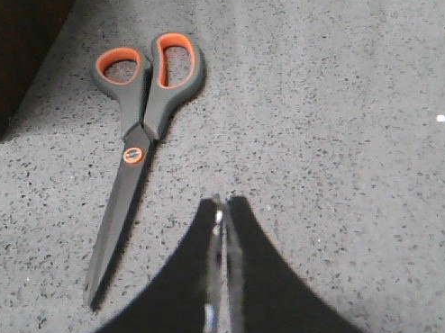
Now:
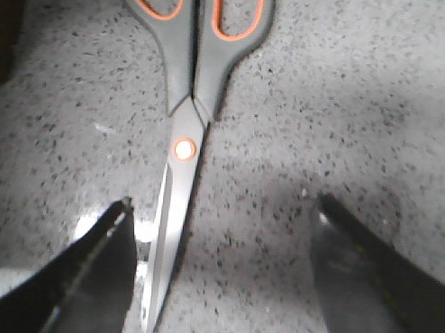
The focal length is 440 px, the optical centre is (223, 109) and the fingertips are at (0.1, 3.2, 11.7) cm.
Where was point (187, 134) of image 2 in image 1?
[136, 146]
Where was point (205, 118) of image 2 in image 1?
[152, 136]
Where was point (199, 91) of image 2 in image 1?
[147, 119]
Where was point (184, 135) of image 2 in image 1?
[133, 147]
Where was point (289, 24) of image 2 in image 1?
[217, 84]
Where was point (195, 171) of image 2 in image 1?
[141, 171]
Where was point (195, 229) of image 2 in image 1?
[142, 218]
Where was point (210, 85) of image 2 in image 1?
[155, 114]
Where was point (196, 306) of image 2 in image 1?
[140, 280]
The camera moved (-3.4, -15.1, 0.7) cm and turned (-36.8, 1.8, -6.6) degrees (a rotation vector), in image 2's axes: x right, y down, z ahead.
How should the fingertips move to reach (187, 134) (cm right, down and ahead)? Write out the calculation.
Same point in image 1: (136, 146)
Lens distortion: small
With the camera's turn undone = (136, 146) rotated by (36.8, -1.8, 6.6) degrees = (118, -181)
Disparity in y = -181 - 134 = -315 px
Pixels from centre = -181 - 109 = -290 px
Depth = (focal length * move down - pixels from centre * move ahead) / disparity = (440 * (-15.1) - (-290) * 0.7) / (-315) = (-6644 - (-203)) / (-315) = -6441 / (-315) = 20.4 cm
Right of the camera = (x - centre x) * depth / focal length = (187 - 223) * 20.4 / 440 = -1.7 cm
Down from the camera = (y - centre y) * depth / focal length = (134 - 109) * 20.4 / 440 = 1.2 cm
From the fingertips = (right, down, depth) - fingertips = (-1.7, 1.2, 20.4) - (0.1, 3.2, 11.7) = (-1.8, -2.0, 8.7) cm
Would the fingertips close on that exact spot? no
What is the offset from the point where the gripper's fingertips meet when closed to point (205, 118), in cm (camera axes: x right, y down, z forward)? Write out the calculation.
Same point in image 1: (152, 136)
Lens distortion: small
With the camera's turn undone = (152, 136) rotated by (36.8, -1.8, 6.6) degrees = (137, -192)
Disparity in y = -192 - 118 = -310 px
Pixels from centre = -192 - 109 = -301 px
Depth = (focal length * move down - pixels from centre * move ahead) / disparity = (440 * (-15.1) - (-301) * 0.7) / (-310) = (-6644 - (-210.7)) / (-310) = -6433.3 / (-310) = 20.8 cm
Right of the camera = (x - centre x) * depth / focal length = (205 - 223) * 20.8 / 440 = -0.9 cm
Down from the camera = (y - centre y) * depth / focal length = (118 - 109) * 20.8 / 440 = 0.4 cm
From the fingertips = (right, down, depth) - fingertips = (-0.9, 0.4, 20.8) - (0.1, 3.2, 11.7) = (-1.0, -2.8, 9.1) cm
Would the fingertips close on that exact spot? no
